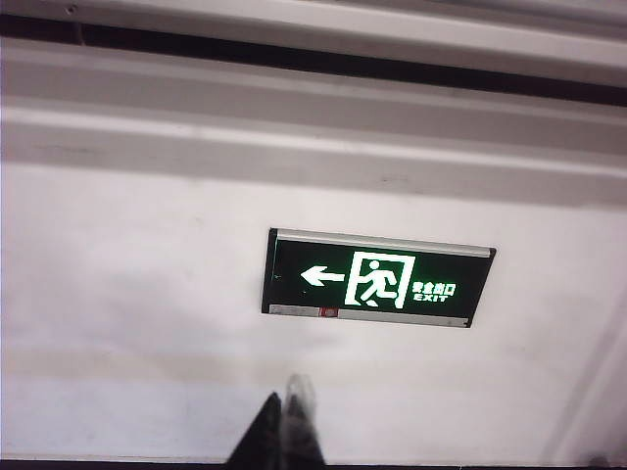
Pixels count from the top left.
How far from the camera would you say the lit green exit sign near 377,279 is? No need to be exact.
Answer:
62 centimeters
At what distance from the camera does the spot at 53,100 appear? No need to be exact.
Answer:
51 centimeters
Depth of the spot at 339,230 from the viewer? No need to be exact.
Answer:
60 centimeters
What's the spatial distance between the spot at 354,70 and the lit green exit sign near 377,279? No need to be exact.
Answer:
28 centimeters
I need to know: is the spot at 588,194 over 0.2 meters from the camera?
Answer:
yep
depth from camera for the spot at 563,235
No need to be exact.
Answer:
62 centimeters
